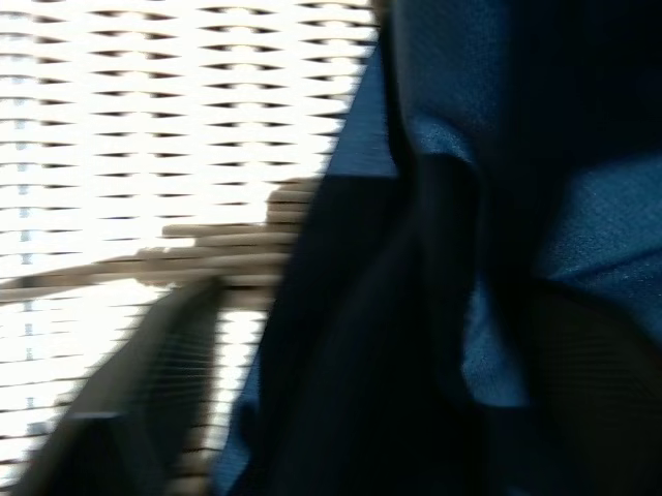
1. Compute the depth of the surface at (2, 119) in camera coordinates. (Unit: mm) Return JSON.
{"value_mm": 151}
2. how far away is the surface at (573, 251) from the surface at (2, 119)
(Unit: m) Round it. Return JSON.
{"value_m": 0.20}
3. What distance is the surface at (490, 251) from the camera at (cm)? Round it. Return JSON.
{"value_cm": 9}
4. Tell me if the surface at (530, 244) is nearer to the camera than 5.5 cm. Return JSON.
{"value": false}
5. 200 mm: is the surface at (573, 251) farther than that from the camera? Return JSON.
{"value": false}
